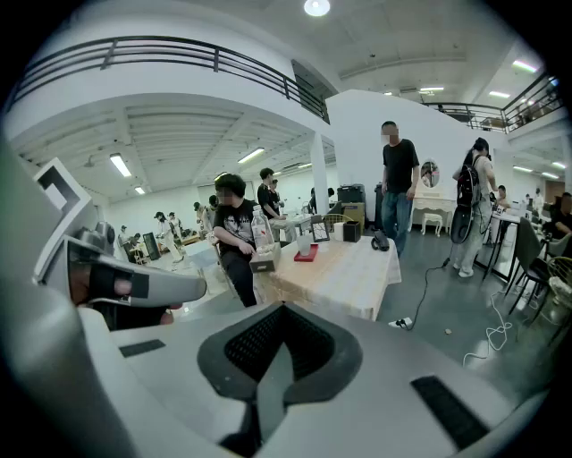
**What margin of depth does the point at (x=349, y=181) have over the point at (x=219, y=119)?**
1.31m

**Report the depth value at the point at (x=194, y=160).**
3.11m

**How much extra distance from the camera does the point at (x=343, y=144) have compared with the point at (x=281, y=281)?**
2.40m

